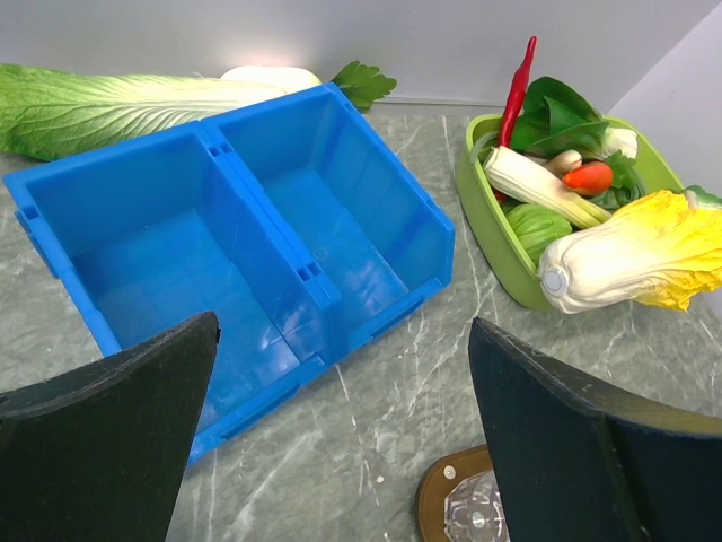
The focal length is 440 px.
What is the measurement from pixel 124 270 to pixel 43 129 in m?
0.145

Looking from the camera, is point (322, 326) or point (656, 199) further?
point (656, 199)

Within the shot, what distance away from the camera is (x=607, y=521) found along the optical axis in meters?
0.070

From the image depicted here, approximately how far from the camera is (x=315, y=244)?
0.494 meters

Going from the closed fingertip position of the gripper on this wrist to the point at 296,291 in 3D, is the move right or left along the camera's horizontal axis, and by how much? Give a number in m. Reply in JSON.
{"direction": "left", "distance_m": 0.046}

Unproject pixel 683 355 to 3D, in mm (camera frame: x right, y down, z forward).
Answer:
(444, 111, 599)

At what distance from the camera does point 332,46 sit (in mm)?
555

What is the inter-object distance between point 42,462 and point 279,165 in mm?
460

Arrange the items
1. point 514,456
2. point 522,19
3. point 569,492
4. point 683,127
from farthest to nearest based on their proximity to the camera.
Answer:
point 683,127, point 522,19, point 514,456, point 569,492

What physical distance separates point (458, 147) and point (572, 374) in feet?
1.971

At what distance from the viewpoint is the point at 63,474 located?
0.072 m

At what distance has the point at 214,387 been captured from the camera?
1.289 ft

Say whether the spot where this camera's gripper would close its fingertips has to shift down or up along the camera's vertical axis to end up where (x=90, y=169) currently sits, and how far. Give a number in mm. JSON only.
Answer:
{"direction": "up", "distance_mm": 99}

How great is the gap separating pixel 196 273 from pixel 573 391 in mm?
405

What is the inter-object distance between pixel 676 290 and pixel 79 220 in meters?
0.576

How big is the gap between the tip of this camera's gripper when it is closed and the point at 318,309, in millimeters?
197

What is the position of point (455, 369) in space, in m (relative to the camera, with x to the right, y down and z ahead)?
(0.104, 0.104, 0.480)

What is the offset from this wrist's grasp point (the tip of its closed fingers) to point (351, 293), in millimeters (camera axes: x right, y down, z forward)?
(-3, 3, 330)

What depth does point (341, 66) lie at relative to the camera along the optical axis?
1.919 feet

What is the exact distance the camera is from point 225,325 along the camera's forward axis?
421 millimetres

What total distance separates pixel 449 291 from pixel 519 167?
0.166 meters

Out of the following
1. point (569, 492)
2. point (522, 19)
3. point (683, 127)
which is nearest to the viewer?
point (569, 492)

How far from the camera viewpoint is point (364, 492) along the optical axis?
39.4 centimetres

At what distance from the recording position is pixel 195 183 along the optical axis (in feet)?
1.392

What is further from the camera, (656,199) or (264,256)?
(656,199)

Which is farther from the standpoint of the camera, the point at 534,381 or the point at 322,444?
the point at 322,444

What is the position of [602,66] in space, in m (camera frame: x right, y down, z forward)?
(0.396, -0.337, 0.710)
